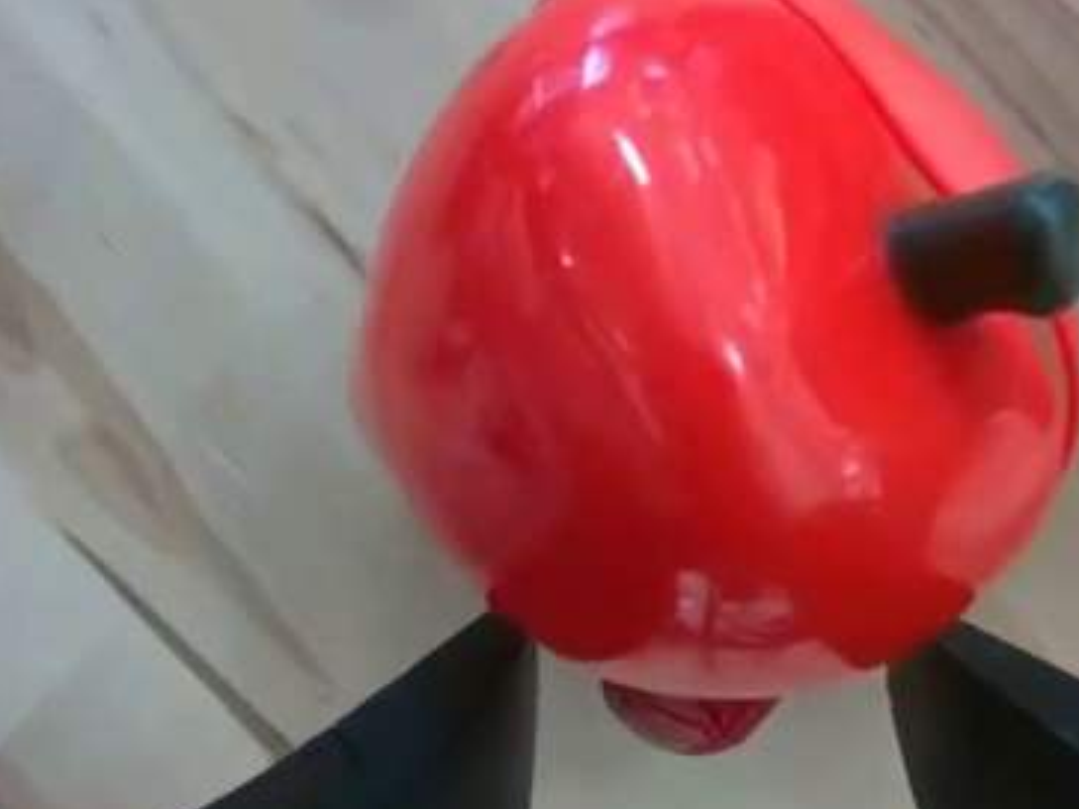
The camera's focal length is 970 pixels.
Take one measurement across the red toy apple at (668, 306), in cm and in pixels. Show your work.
Actual size ≈ 5.0 cm
Edges: (438, 121), (996, 571)
Size in pixels = sqrt((996 - 438)^2 + (571 - 121)^2) = 717 px
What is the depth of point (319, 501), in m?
0.122
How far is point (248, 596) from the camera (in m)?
0.126
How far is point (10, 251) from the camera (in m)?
0.121
